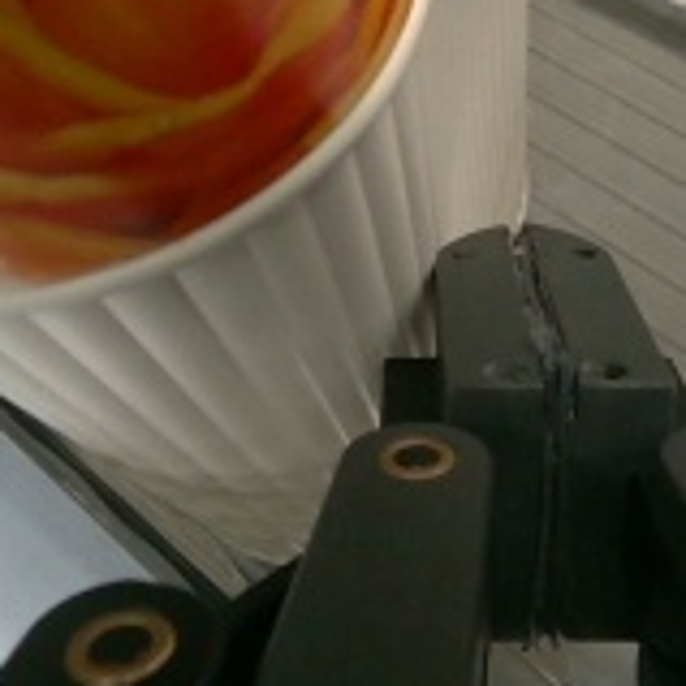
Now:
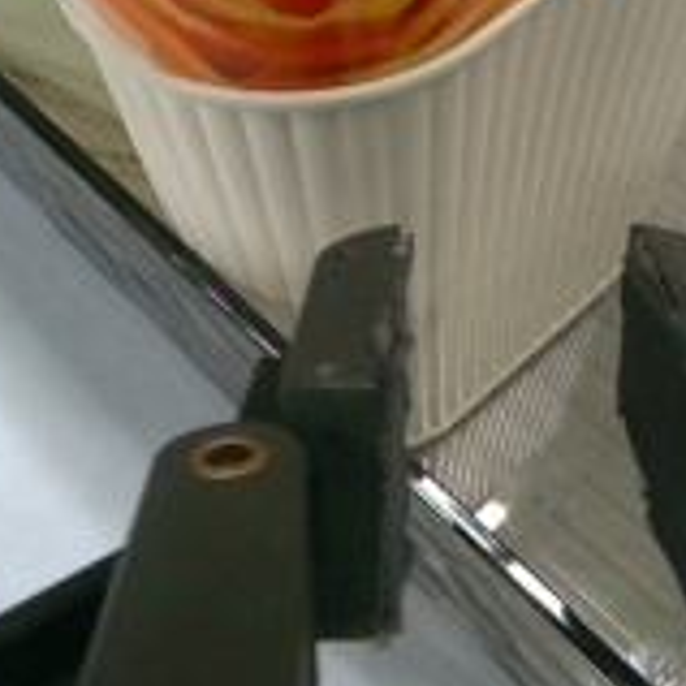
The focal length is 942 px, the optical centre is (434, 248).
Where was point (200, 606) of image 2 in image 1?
on the gripper
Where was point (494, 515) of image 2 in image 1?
hidden
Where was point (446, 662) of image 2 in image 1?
out of view
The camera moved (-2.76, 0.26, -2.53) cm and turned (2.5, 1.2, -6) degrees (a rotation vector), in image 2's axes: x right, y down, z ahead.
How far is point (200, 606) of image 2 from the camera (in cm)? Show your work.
Match in image 1: it moves with the camera, so can't triangulate
Estimated depth ≈ 5.5 cm
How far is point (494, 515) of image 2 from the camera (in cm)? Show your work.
Match in image 1: hidden, so can't triangulate
Estimated depth ≈ 18.6 cm
